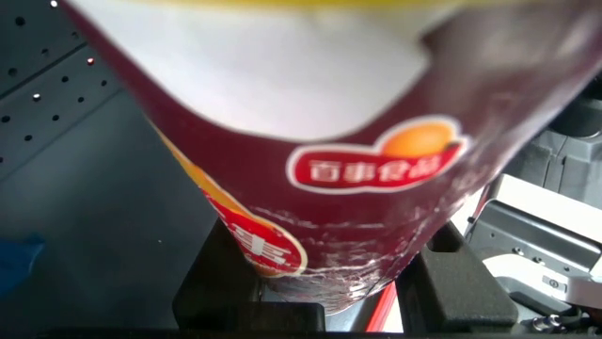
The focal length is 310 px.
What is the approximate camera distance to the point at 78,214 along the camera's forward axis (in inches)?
9.70

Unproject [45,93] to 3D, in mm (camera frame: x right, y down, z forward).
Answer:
(-207, -65, 247)

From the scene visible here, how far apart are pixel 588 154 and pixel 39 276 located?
2.216ft

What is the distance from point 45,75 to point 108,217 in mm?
122

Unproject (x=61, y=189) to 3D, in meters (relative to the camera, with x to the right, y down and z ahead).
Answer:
(-0.197, 0.014, 0.251)

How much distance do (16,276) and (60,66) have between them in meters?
0.163

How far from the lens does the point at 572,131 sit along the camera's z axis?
0.464m

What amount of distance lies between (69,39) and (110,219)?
148mm

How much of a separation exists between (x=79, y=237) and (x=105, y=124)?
107 millimetres

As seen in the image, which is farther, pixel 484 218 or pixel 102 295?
pixel 484 218

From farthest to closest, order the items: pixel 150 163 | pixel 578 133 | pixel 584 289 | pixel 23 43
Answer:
pixel 578 133
pixel 584 289
pixel 150 163
pixel 23 43

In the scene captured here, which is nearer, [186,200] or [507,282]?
[186,200]

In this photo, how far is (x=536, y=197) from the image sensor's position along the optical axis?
0.429 m

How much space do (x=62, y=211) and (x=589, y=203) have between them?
617 millimetres

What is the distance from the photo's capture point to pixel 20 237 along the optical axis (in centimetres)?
23.1

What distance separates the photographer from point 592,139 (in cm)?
46.2

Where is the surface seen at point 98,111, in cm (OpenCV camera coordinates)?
(-19.1, -5.9, 28.8)

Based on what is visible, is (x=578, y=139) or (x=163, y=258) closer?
(x=163, y=258)

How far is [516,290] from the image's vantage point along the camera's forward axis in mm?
383

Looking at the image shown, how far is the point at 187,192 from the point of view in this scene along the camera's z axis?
273mm

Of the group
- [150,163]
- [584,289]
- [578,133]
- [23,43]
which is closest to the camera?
[23,43]

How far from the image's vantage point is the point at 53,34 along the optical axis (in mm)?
231

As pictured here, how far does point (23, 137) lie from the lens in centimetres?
24.8
